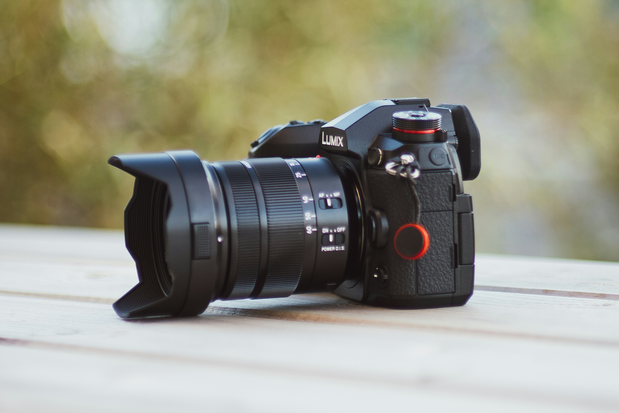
I need the actual distance from the lens hood at <172, 235> to the black camera at <309, 215>, not the on-screen one. (Unit: centimetres) No need to be exact. Number only.
7
To grasp the camera lens, what opening width is needed in centimetres? No need to be exact. Number only.
6
The lens hood: how long in centimetres? No need to be exact. Number only.
7
